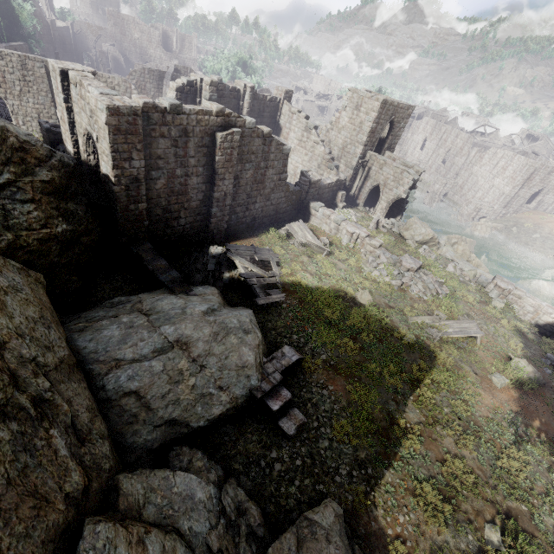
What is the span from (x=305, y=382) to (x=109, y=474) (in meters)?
6.73

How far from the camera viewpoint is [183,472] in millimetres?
6879

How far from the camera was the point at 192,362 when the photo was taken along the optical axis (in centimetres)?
896

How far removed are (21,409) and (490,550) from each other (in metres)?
12.1

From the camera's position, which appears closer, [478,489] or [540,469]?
[478,489]

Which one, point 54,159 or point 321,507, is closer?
point 321,507

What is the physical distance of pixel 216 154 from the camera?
14180 millimetres

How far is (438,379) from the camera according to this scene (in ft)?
40.2

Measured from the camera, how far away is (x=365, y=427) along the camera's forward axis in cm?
954

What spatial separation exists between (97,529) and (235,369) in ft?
16.7

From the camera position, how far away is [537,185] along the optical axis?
40.3m

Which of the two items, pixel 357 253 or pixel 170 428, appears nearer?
pixel 170 428

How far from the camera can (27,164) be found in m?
9.15

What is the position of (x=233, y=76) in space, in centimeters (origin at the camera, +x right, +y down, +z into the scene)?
(-973, -4460, 6166)

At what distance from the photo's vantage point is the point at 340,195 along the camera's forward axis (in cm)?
2617

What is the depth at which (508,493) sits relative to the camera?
8.97 metres

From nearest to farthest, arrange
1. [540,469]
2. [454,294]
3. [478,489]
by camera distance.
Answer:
1. [478,489]
2. [540,469]
3. [454,294]

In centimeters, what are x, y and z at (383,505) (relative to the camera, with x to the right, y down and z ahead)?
(311, 663, 805)

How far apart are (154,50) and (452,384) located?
93.3 meters

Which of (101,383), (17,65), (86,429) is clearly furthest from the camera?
(17,65)

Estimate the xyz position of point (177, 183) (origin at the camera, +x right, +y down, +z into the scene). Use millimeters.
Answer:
(-5019, -4715, 13906)

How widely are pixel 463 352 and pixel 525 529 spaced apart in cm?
701

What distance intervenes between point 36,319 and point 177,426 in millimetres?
4743
